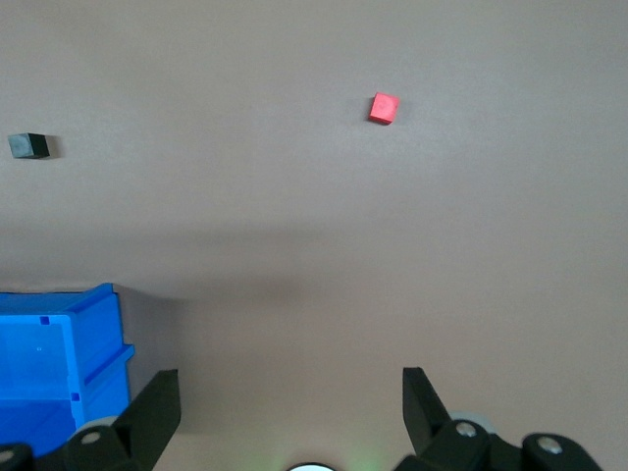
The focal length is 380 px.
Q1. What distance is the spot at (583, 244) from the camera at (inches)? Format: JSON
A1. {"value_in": 24.0}

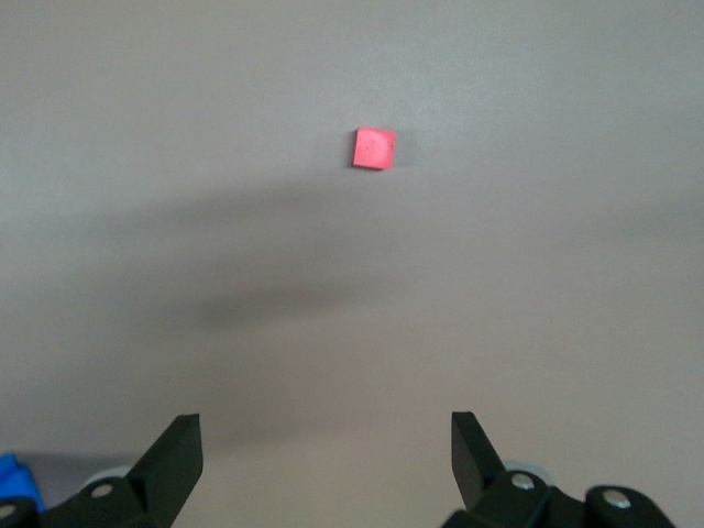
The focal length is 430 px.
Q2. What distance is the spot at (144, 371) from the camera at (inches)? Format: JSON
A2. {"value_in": 18.8}

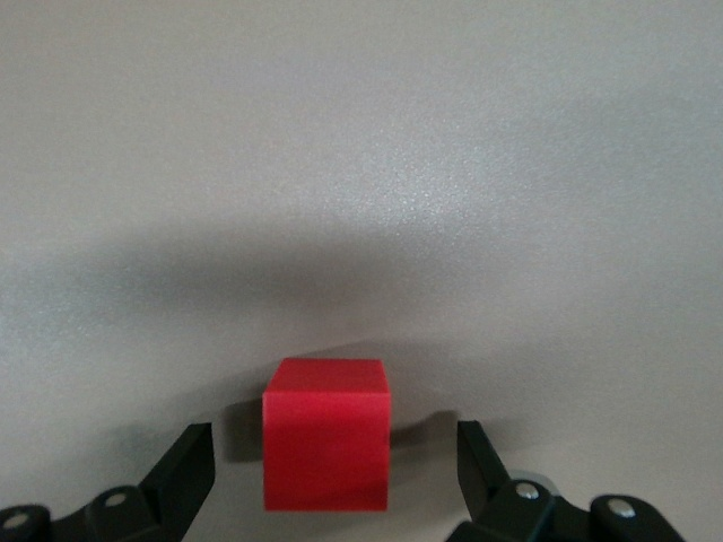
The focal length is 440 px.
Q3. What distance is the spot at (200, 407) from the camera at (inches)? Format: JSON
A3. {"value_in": 6.0}

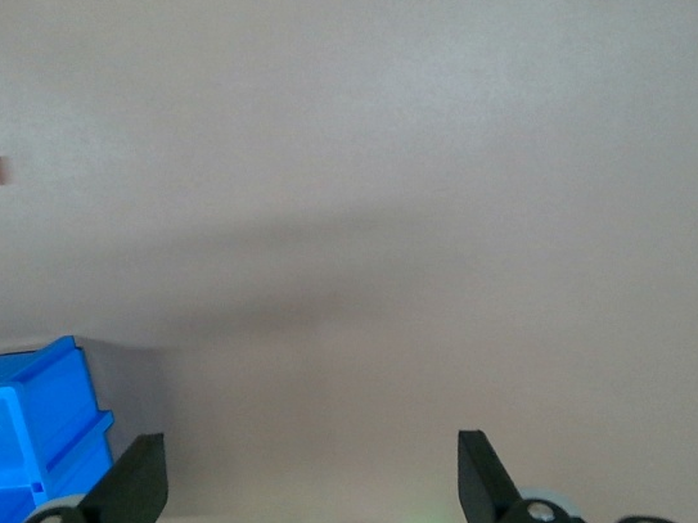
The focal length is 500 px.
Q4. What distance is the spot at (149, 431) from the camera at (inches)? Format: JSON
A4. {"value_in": 27.3}

